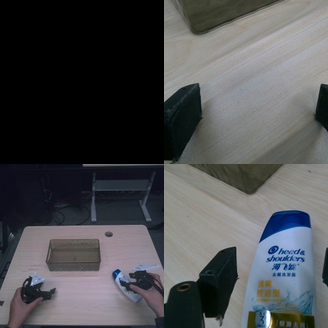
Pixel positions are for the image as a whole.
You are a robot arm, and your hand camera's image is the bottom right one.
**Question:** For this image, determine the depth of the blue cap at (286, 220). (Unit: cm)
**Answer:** 14.2 cm.

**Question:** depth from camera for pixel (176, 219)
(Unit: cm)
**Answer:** 22.3 cm.

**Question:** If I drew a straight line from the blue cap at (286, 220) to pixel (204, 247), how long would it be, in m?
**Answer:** 0.106 m.

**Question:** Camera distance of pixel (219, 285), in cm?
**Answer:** 7.2 cm.

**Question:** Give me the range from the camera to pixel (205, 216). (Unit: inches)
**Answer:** 8.5 in.

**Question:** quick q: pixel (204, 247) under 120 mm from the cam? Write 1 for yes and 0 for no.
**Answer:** 0

